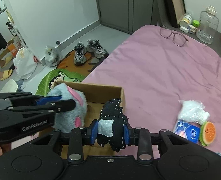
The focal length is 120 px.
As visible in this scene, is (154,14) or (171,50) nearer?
(171,50)

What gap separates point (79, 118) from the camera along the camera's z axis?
8.27 inches

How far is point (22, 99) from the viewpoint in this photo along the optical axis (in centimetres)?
15.4

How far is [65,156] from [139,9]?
1274mm

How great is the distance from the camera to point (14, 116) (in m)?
0.092

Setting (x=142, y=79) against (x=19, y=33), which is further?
(x=19, y=33)

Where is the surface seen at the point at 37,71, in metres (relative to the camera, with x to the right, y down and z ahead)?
(-0.776, -0.206, 1.102)

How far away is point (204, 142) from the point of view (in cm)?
20.6

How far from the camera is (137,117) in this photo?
0.977 ft

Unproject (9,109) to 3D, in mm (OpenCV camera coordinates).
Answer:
(-120, 22, 104)

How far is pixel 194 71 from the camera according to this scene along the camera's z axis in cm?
34.7

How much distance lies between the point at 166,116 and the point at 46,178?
308 millimetres

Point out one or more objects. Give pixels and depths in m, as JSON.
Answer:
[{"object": "black cloth", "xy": [115, 126], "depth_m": 0.125}]

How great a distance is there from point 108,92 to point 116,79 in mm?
111

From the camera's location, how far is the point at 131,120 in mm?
296

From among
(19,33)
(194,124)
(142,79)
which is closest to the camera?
(194,124)

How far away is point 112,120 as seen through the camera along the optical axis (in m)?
0.131

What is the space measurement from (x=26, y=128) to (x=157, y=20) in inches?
48.20
